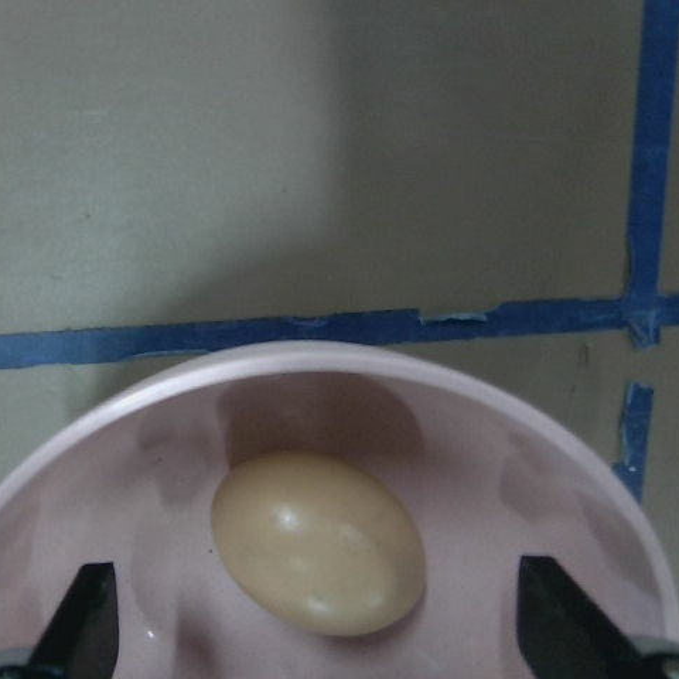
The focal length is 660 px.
> In terms of the image's left and right, which way does the egg at 317,542 go to reach the pink bowl at 470,440?
A: right B: left
A: right
> Does the egg at 317,542 span more than 28 mm in width?
A: Yes B: No
A: Yes
> Tell me if the pink bowl at 470,440 is up or down from the egg at 317,542 in this photo.
A: down B: up
B: up
